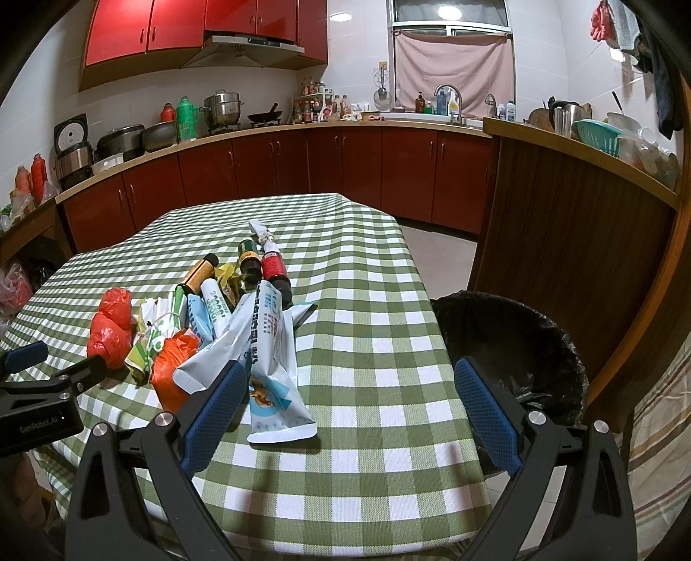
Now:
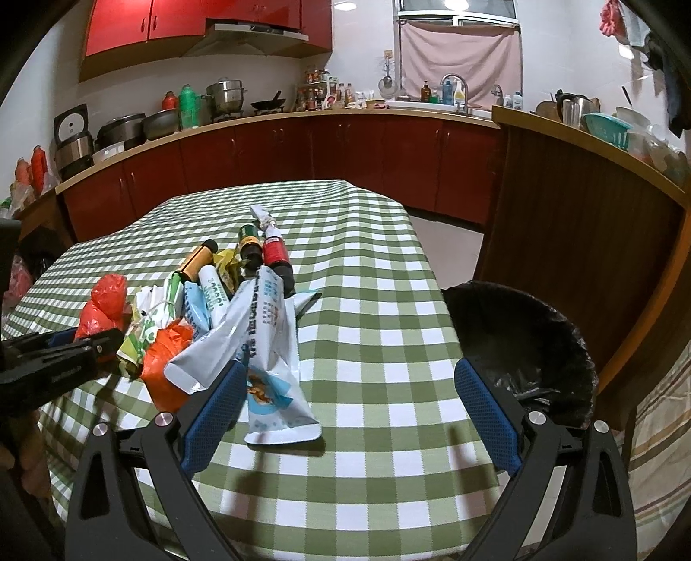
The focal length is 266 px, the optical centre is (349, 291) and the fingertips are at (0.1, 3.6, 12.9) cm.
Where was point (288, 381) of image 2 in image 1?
[287, 385]
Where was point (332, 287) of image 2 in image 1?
[327, 299]
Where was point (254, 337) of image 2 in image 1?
[256, 346]
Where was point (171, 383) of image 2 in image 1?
[179, 388]
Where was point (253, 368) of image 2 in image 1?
[255, 374]
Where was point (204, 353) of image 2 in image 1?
[209, 360]
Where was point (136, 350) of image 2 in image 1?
[143, 358]
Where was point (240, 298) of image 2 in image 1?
[242, 310]
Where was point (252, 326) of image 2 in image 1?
[254, 335]
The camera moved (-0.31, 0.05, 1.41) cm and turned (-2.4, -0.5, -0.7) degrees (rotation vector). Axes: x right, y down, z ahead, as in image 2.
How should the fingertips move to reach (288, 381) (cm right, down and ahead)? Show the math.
Same point in image 1: (287, 385)
Lens distortion: small
With the camera's turn undone = (287, 385) rotated by (2.4, 0.5, 0.7) degrees = (289, 372)
Disparity in y = 372 - 381 = -9 px, too small to triangulate
Depth ≈ 12.5 cm
Right of the camera ≈ -3.0 cm
Down from the camera ≈ 4.5 cm
From the fingertips = (right, down, depth) - fingertips = (-3.0, 4.5, 12.5) - (0.1, 3.6, 12.9) = (-3.1, 0.9, -0.4) cm
If I closed now, would that point be between the fingertips? maybe
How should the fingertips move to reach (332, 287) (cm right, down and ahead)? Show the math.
Same point in image 1: (327, 299)
Lens distortion: small
With the camera's turn undone = (327, 299) rotated by (2.4, 0.5, 0.7) degrees = (329, 288)
Disparity in x = 329 - 332 = -3 px, too small to triangulate
Depth ≈ 21.2 cm
Right of the camera = (x - centre x) * depth / focal length = (332 - 349) * 21.2 / 266 = -1.4 cm
Down from the camera = (y - centre y) * depth / focal length = (287 - 291) * 21.2 / 266 = -0.3 cm
From the fingertips = (right, down, depth) - fingertips = (-1.4, -0.3, 21.2) - (0.1, 3.6, 12.9) = (-1.5, -3.9, 8.3) cm
If I closed now, would that point be between the fingertips? no
